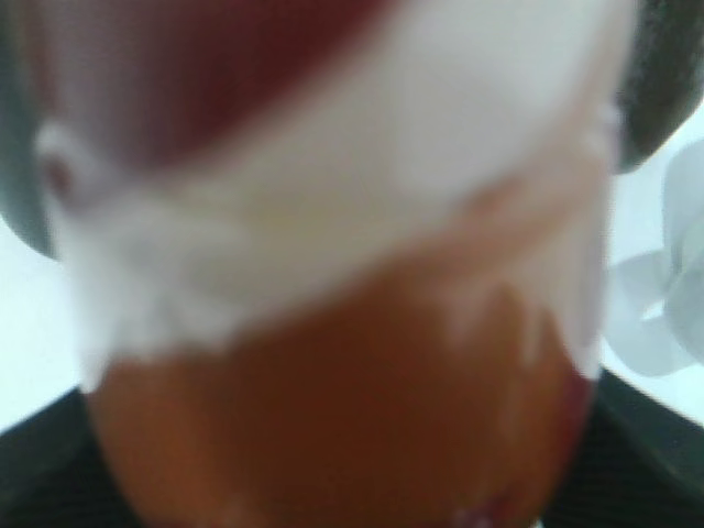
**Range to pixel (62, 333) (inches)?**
About 5.1 in

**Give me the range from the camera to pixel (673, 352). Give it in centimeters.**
About 12.1 cm

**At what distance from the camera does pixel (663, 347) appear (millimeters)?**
About 122 mm

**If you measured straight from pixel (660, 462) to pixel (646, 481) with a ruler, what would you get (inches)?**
About 0.1 in

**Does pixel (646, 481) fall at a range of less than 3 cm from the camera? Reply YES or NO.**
NO

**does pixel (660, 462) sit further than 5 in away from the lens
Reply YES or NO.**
NO

